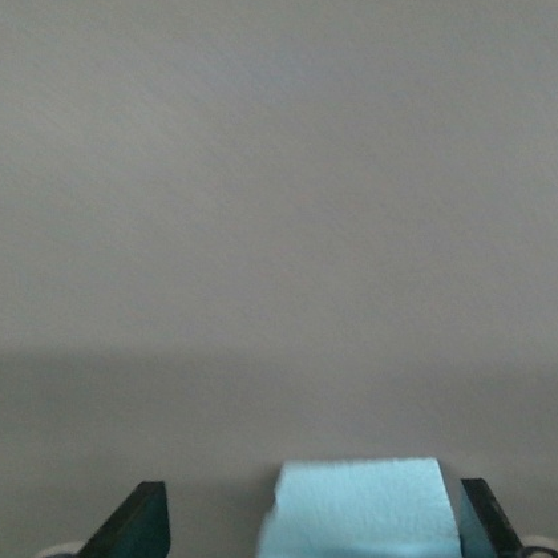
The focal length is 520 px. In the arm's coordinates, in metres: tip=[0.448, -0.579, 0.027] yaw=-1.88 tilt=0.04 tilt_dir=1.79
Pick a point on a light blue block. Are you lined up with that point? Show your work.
Light blue block: at (363, 549)
Going straight down, the gripper lands at: (321, 487)
Gap right in the picture ≈ 0.015 m
Gap up in the picture ≈ -0.013 m
Picture right, in the arm's axes = (cos(yaw), sin(yaw)) = (cos(-1.88), sin(-1.88)) = (-0.304, -0.953)
Picture up, in the arm's axes = (-sin(yaw), cos(yaw)) = (0.953, -0.304)
Move = gap right × picture right + gap up × picture up = 0.015 × (-0.304, -0.953) + (-0.013) × (0.953, -0.304) = (-0.017, -0.010) m
New position = tip + move = (0.448, -0.579) + (-0.017, -0.010) = (0.431, -0.589) m
Distance to move = √((-0.017)² + (-0.010)²) = 0.01972 m
Lined up (within 0.02 m)? 0.01972 < 0.02, so yes
